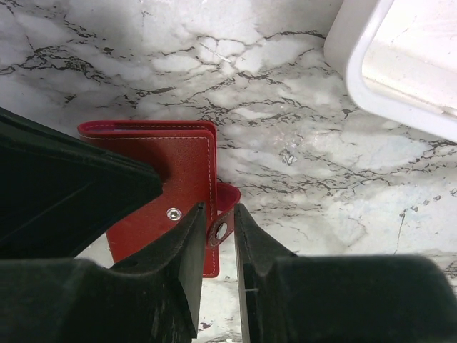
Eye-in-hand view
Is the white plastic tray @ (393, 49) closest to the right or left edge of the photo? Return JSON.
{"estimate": "right"}
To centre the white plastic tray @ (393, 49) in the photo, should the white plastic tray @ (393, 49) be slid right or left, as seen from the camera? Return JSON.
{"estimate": "left"}
